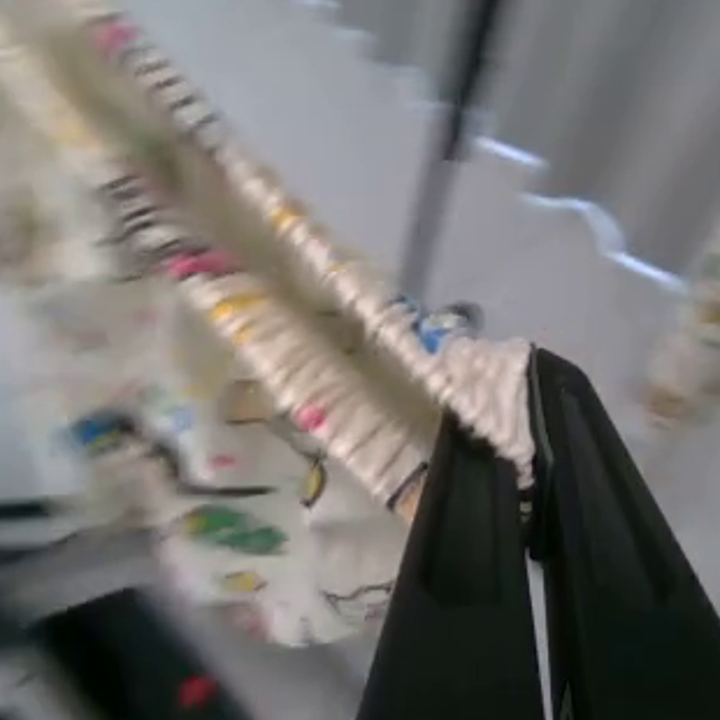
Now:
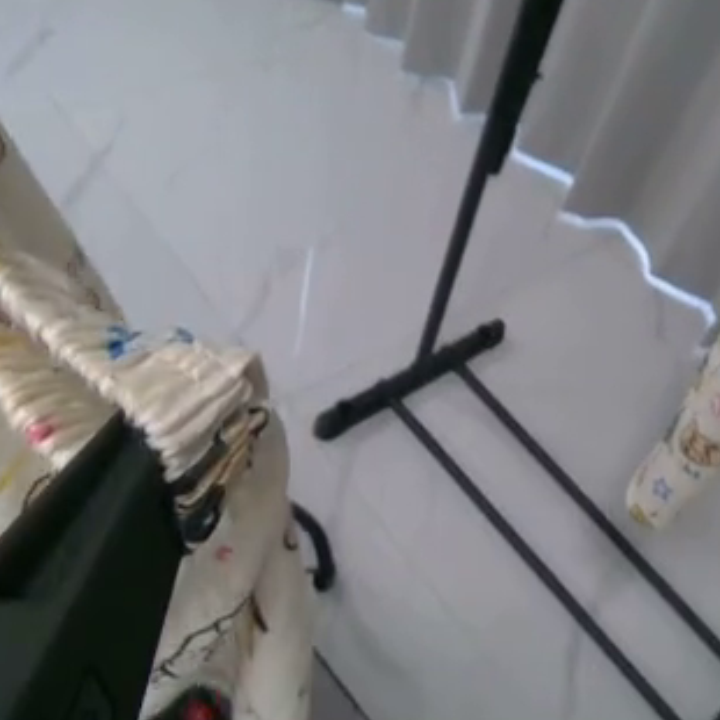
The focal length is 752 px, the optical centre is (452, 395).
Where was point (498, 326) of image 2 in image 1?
[473, 308]
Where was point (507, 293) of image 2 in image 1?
[480, 279]
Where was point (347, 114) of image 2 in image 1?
[316, 107]
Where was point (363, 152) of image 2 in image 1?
[333, 143]
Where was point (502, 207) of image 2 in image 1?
[472, 193]
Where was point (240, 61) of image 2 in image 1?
[207, 57]
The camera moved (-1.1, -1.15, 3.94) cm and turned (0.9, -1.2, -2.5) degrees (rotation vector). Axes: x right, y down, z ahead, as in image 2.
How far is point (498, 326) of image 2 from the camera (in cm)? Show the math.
In image 1: (473, 308)
Lens distortion: small
Corrected for the turn = (473, 308) rotated by (-0.9, 1.2, 2.5) degrees = (492, 321)
Shift in x = 492 − 498 = -6 px, too small to triangulate
Estimated depth ≈ 133.7 cm
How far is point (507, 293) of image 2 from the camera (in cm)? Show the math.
In image 1: (480, 279)
Lens distortion: small
Corrected for the turn = (480, 279) rotated by (-0.9, 1.2, 2.5) degrees = (500, 293)
Shift in x = 500 − 507 = -7 px, too small to triangulate
Estimated depth ≈ 143.1 cm
